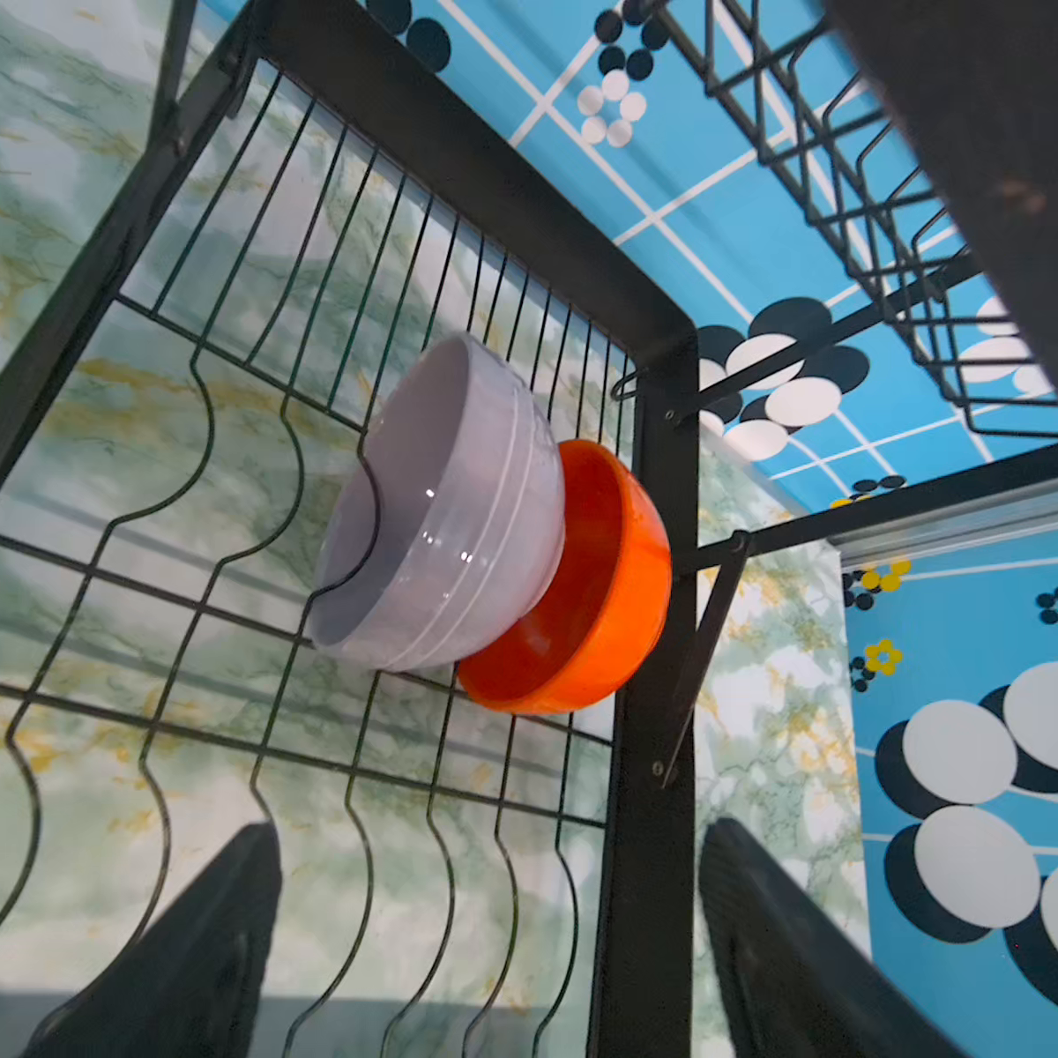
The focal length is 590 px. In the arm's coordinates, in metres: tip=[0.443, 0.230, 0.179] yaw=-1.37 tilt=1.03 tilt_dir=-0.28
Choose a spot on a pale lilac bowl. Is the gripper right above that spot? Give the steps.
Pale lilac bowl: at (445, 514)
Spot straight below the gripper: (207, 813)
Error right in the image ≈ 0.020 m
Error up in the image ≈ 0.074 m
Image right, in the arm's axes = (cos(yaw), sin(yaw)) = (cos(-1.37), sin(-1.37)) = (0.199, -0.980)
Image up, in the arm's axes = (-sin(yaw), cos(yaw)) = (0.980, 0.199)
Move = error right × image right + error up × image up = 0.020 × (0.199, -0.980) + 0.074 × (0.980, 0.199) = (0.076, -0.005) m
New position = tip + move = (0.443, 0.230) + (0.076, -0.005) = (0.519, 0.225) m
Distance to move = √(0.076² + (-0.005)²) = 0.076 m
Lined up (within 0.02 m)? 0.076 ≥ 0.02, so no
